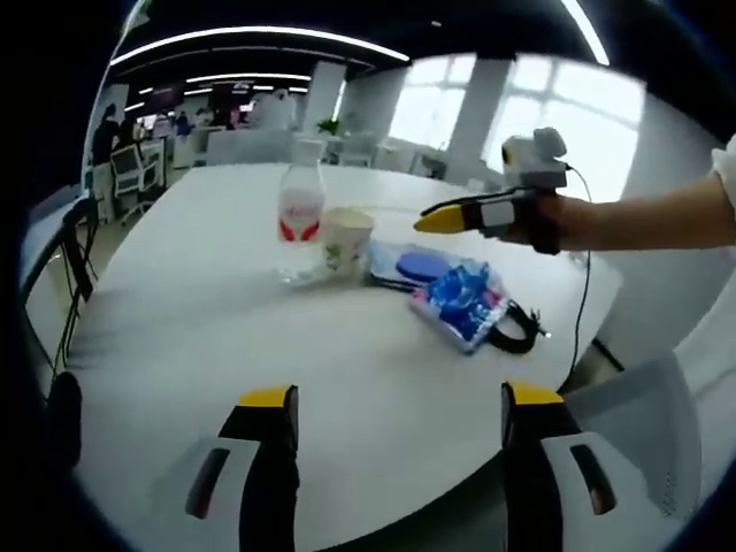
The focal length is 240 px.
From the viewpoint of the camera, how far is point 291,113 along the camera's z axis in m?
2.06

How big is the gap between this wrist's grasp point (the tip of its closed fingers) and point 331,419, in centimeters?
9.1

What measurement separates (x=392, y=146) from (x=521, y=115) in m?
2.01

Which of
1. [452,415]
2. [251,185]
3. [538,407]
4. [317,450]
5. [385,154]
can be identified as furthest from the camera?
[385,154]

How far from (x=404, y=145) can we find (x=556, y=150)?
3912mm

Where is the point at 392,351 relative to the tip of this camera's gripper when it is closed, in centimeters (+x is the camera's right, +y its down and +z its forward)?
(0.5, 2.2, 12.9)

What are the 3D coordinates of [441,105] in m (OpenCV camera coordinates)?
(0.762, -2.708, 2.940)

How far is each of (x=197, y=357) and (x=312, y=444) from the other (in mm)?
138

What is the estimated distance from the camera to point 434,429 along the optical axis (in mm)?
187

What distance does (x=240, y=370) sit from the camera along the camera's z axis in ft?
0.60

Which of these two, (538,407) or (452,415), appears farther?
(452,415)

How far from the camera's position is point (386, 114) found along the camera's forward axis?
3.93 meters

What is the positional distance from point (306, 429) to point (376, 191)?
74.8 centimetres

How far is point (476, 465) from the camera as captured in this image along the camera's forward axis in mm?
160

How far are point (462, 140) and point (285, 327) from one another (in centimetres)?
333.1

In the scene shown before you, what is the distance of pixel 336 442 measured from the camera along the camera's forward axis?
159mm

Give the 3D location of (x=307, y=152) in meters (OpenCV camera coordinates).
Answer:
(-0.086, -0.136, 0.217)

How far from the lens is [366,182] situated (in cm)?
86.5

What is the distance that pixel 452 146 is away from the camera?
289.1 centimetres

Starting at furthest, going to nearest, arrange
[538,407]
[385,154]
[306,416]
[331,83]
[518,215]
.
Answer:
[331,83] > [385,154] > [518,215] > [306,416] > [538,407]

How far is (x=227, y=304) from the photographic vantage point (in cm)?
23.9

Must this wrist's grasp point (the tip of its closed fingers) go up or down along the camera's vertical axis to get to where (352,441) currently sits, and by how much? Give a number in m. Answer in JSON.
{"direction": "down", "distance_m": 0.074}

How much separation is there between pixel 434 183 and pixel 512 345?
116.9 centimetres

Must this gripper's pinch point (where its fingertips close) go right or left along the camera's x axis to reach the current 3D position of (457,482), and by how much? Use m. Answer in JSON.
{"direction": "right", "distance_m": 0.057}

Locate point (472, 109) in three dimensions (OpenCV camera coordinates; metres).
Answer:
(1.060, -2.268, 2.477)

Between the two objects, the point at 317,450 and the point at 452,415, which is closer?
the point at 317,450

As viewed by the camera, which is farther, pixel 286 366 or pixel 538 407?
pixel 286 366
